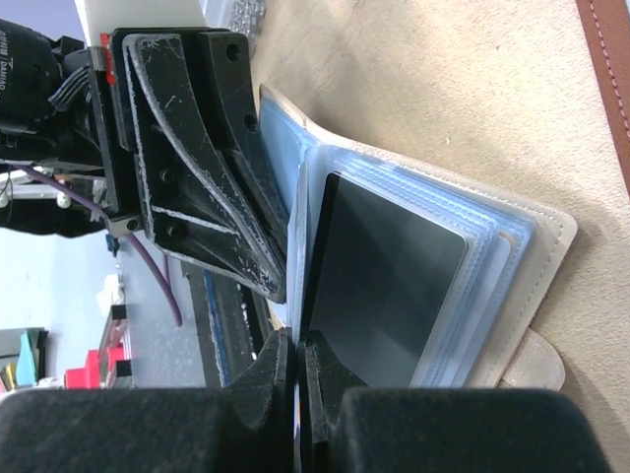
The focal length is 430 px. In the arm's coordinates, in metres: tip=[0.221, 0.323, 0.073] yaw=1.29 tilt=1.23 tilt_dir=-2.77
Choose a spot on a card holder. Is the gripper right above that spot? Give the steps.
Card holder: pixel (466, 357)
Going straight down, the gripper lands at: (393, 338)
Error right in the image ≈ 0.026 m
Error up in the image ≈ -0.005 m
Image right, in the arm's axes = (cos(yaw), sin(yaw)) = (cos(1.29), sin(1.29)) = (0.277, 0.961)
Image up, in the arm's axes = (-sin(yaw), cos(yaw)) = (-0.961, 0.277)
Move = error right * image right + error up * image up = 0.026 * (0.277, 0.961) + (-0.005) * (-0.961, 0.277) = (0.012, 0.024) m
Goal = tip + move = (0.221, 0.323) + (0.012, 0.024) = (0.233, 0.347) m
Distance to move = sqrt(0.012^2 + 0.024^2) = 0.027 m
Lined up (within 0.02 m)? 0.027 >= 0.02, so no
